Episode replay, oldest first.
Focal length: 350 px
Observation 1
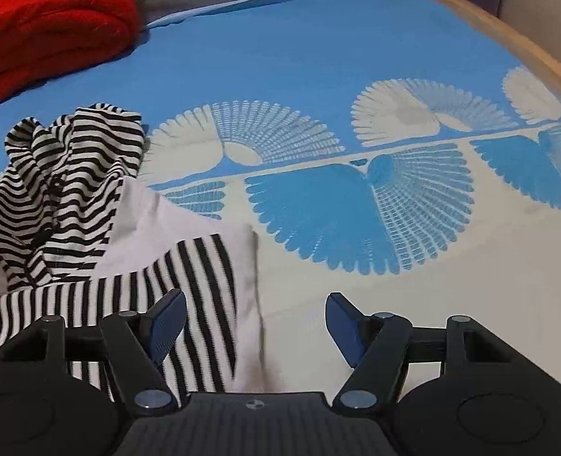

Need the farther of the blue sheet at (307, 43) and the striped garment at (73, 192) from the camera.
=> The blue sheet.
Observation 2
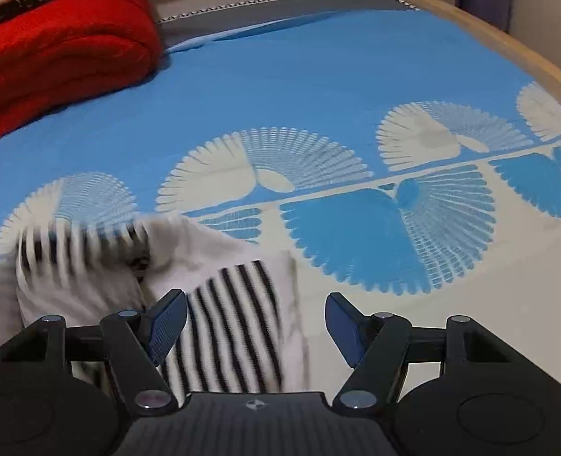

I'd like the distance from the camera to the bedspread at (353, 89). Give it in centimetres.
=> 55.9 cm.
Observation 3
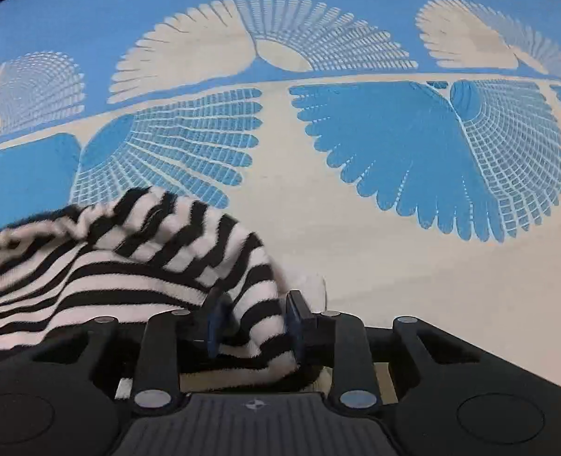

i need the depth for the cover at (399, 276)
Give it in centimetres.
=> 18.6 cm.
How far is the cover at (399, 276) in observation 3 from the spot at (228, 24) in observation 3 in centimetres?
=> 27.5 cm.
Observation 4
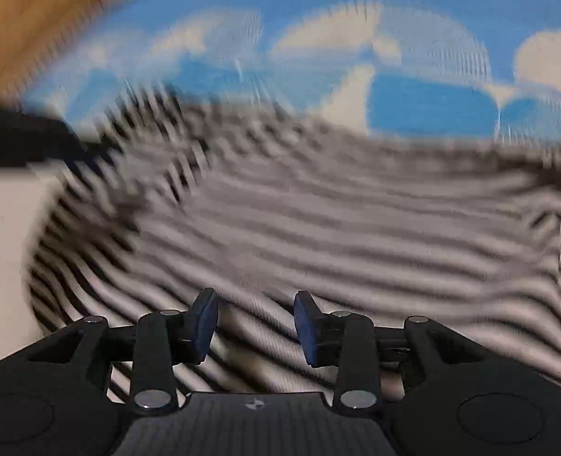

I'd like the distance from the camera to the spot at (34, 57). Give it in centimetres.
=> 81.8 cm.
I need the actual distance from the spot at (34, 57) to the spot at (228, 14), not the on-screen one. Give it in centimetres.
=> 78.9 cm.
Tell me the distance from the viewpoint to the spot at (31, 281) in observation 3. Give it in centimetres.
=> 15.5 cm.
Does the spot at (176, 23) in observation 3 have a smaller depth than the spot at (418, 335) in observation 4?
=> No.
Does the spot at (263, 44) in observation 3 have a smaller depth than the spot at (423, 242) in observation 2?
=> Yes.
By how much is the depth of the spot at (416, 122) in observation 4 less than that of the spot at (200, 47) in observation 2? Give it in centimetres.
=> 48.5 cm.
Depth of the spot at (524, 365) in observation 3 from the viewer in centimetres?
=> 15.9 cm.
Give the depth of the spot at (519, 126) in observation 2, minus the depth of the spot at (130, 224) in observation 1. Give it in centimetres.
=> 12.6 cm.
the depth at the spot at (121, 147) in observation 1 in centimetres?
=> 39.6 cm.
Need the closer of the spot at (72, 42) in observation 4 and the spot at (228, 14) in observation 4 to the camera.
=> The spot at (228, 14) in observation 4.
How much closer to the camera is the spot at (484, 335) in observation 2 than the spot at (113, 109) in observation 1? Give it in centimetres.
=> 33.8 cm.
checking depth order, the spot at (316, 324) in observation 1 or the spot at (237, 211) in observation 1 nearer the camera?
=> The spot at (316, 324) in observation 1.
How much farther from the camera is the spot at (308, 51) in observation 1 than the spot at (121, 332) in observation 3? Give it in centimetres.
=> 48.8 cm.
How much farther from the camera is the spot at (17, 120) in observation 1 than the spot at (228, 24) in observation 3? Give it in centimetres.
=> 23.1 cm.
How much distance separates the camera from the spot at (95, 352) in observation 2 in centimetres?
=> 7.9 cm.
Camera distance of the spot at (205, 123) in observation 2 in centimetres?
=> 53.4 cm.
